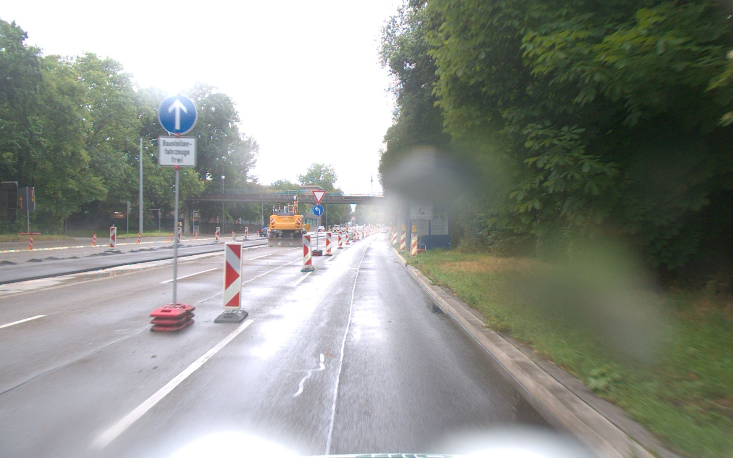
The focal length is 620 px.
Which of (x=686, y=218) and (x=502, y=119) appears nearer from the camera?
(x=686, y=218)

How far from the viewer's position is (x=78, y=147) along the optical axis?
161ft

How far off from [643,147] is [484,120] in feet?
9.19

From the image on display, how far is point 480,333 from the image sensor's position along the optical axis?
887cm

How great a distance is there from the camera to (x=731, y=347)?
660cm

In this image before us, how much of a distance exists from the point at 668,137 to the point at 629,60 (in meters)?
3.97

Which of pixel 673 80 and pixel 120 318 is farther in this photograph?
pixel 120 318

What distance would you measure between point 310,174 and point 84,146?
27.1 metres

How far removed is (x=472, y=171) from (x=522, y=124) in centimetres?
203

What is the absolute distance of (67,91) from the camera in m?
49.8

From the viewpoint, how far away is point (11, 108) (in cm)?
4734

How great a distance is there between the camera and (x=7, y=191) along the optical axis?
42254 mm

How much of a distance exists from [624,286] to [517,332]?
3644 millimetres

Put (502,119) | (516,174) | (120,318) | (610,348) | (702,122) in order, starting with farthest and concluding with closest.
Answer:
(502,119) → (516,174) → (120,318) → (702,122) → (610,348)

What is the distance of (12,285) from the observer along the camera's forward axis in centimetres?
1614

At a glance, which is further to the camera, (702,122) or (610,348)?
(702,122)

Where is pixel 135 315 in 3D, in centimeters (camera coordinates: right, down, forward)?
(-415, 150, 1079)

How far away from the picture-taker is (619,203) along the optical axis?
33.6ft

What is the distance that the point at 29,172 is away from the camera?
152 feet

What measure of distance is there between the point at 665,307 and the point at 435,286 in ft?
22.7

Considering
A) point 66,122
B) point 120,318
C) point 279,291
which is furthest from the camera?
point 66,122

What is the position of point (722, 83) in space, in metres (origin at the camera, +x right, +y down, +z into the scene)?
(3.68, -1.42, 6.48)

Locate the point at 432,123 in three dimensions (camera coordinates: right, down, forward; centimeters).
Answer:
(435, -702, 4452)
